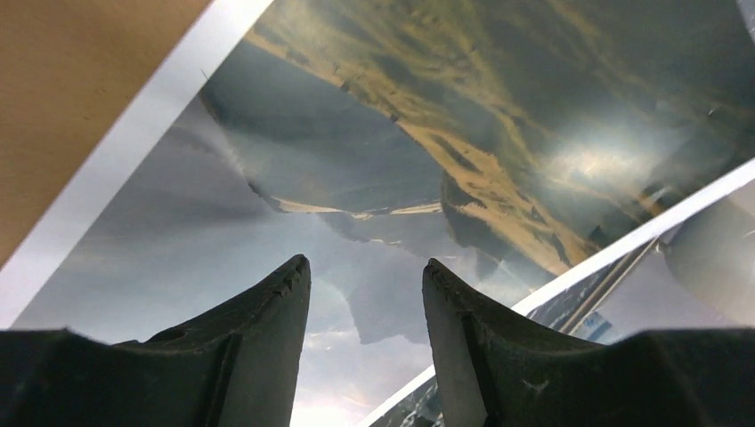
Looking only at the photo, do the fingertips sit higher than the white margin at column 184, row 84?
no
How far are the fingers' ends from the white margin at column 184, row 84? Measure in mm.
85 millimeters
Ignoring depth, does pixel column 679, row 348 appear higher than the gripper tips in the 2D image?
no
